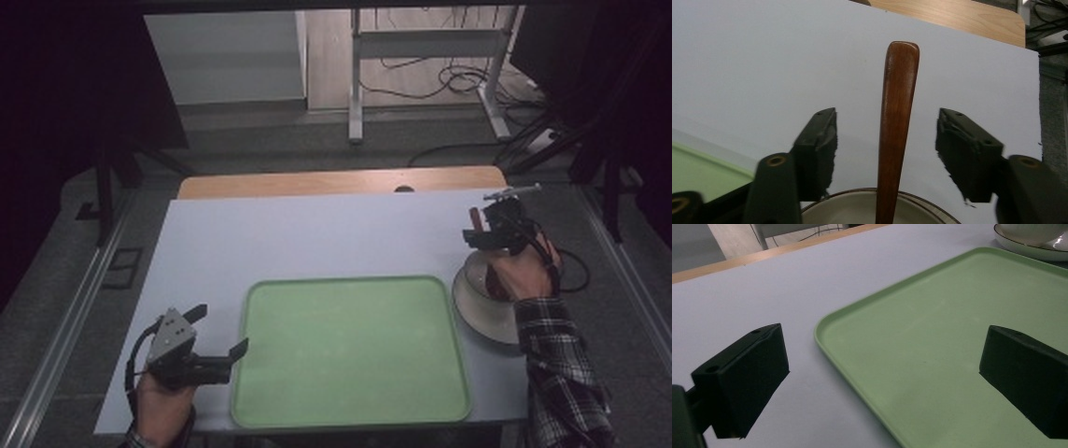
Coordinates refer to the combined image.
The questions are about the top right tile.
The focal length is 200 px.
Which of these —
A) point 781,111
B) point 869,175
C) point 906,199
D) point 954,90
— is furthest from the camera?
point 954,90

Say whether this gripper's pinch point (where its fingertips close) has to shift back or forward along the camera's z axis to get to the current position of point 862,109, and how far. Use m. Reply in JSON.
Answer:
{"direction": "forward", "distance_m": 0.093}

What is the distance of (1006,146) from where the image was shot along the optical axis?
19.7 centimetres

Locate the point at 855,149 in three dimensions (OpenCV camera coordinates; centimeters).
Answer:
(-1.3, 3.4, 18.8)

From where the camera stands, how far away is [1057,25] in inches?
45.22

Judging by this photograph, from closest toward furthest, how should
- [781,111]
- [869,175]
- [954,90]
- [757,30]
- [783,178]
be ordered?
[783,178]
[869,175]
[781,111]
[954,90]
[757,30]

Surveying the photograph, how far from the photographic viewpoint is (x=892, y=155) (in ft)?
0.327

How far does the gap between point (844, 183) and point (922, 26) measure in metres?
0.210

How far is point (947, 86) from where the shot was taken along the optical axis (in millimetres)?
222

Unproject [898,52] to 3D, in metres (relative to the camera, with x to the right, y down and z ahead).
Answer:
(0.014, -0.029, 0.097)

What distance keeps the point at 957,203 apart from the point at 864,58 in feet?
0.565

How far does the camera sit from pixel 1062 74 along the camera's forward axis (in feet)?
3.570

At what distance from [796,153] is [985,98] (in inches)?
8.44

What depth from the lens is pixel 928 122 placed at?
0.203 meters

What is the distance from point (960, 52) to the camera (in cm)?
24.4

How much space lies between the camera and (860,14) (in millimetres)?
262

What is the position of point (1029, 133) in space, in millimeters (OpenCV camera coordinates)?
(163, 22, 205)

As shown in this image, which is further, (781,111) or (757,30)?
(757,30)

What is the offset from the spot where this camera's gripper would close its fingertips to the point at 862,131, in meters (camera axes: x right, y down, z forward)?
(-0.016, 0.010, 0.083)

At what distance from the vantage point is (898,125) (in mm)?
99

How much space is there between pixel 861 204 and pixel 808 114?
4.52 inches

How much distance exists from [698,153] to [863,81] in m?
0.163

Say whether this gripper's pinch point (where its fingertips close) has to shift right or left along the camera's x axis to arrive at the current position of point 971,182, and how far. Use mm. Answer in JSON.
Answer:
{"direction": "right", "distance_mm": 28}

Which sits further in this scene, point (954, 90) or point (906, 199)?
point (954, 90)

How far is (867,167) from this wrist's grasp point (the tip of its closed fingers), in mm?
81

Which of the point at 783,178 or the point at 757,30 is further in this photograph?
the point at 757,30

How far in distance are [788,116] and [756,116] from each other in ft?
0.100
